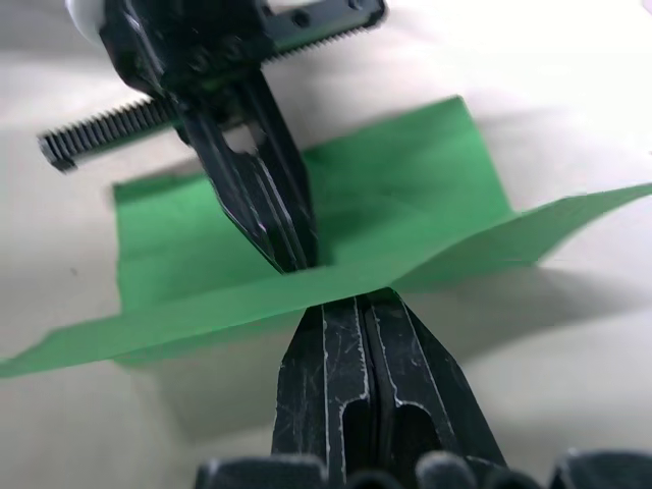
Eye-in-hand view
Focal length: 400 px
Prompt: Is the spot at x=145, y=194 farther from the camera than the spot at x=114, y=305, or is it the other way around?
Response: The spot at x=145, y=194 is more distant.

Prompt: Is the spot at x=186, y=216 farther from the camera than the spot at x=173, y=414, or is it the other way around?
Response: The spot at x=186, y=216 is more distant.

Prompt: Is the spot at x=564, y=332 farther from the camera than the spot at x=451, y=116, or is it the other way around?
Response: The spot at x=451, y=116 is more distant.

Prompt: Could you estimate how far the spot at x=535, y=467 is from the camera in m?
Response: It's roughly 0.113 m from the lens.

